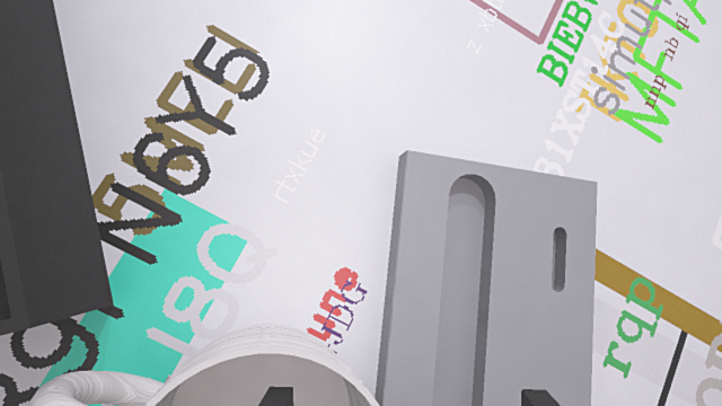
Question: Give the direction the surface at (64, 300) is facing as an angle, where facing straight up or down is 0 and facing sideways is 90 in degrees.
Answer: 90°

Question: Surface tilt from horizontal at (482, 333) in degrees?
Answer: 87°

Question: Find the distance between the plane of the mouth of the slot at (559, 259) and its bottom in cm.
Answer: 0.7 centimeters

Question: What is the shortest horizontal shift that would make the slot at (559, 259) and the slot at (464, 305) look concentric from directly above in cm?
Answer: 4.8 centimeters

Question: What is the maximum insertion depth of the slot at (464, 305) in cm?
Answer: 1.0 centimeters

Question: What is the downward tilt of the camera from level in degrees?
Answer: 76°

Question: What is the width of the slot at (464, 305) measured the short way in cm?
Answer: 2.1 centimeters

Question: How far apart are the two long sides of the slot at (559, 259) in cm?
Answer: 0.6 centimeters

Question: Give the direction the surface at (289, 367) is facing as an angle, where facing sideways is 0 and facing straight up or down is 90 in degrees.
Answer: 90°

